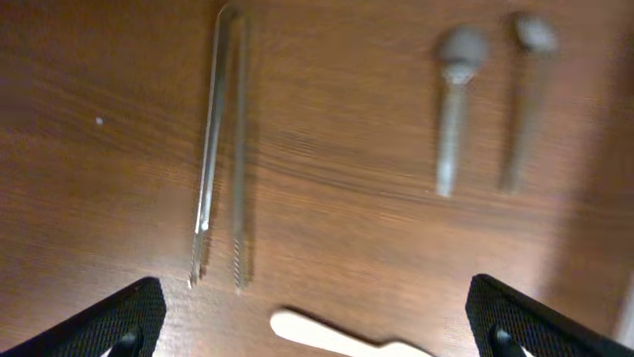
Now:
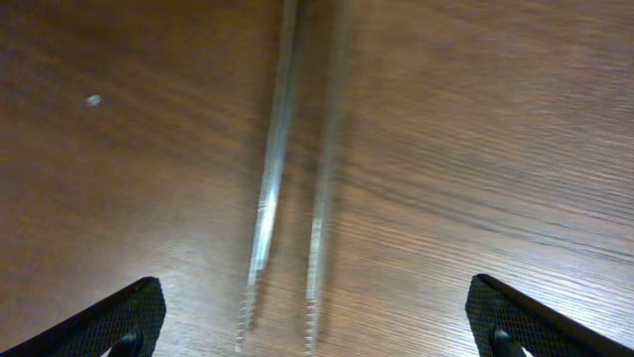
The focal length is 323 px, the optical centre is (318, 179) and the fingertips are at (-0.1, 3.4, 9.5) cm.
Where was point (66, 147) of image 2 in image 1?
[79, 153]
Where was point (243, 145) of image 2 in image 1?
[192, 144]
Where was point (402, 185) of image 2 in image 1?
[290, 164]
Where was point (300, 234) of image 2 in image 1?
[230, 202]
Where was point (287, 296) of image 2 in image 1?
[224, 247]
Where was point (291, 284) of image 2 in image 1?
[226, 238]
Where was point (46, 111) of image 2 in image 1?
[66, 129]
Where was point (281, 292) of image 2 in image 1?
[220, 244]
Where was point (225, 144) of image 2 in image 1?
[181, 144]
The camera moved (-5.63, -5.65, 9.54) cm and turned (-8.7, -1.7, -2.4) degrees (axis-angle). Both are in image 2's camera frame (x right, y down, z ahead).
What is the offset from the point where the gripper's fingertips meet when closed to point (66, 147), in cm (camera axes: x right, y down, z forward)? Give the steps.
In image 1: (79, 153)
Lens distortion: small
Without the rotation = (79, 153) rotated by (8.7, 1.7, 2.4) degrees = (90, 94)
Parallax in y = 94 - 147 = -53 px
Pixels from centre = 94 - 179 = -85 px
Depth = (focal length * move down - pixels from centre * move ahead) / parallax = (323 * (-5.65) - (-85) * 9.54) / (-53) = (-1824.95 - (-810.9)) / (-53) = -1014.05 / (-53) = 19.1 cm
Right of the camera: about -15.1 cm
Down from the camera: about -1.9 cm
Offset = (right, down, depth) - fingertips = (-15.1, -1.9, 19.1) - (-0.1, 3.4, 9.5) = (-15.0, -5.3, 9.6) cm
Between the fingers? no
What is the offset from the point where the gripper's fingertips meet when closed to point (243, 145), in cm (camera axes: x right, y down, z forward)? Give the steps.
In image 1: (192, 144)
Lens distortion: small
Without the rotation = (192, 144) rotated by (8.7, 1.7, 2.4) degrees = (202, 89)
Parallax in y = 89 - 145 = -56 px
Pixels from centre = 89 - 179 = -90 px
Depth = (focal length * move down - pixels from centre * move ahead) / parallax = (323 * (-5.65) - (-90) * 9.54) / (-56) = (-1824.95 - (-858.6)) / (-56) = -966.35 / (-56) = 17.3 cm
Right of the camera = (x - centre x) * depth / focal length = (243 - 318) * 17.3 / 323 = -4.0 cm
Down from the camera = (y - centre y) * depth / focal length = (145 - 179) * 17.3 / 323 = -1.8 cm
Offset = (right, down, depth) - fingertips = (-4.0, -1.8, 17.3) - (-0.1, 3.4, 9.5) = (-3.9, -5.2, 7.8) cm
Between the fingers? no
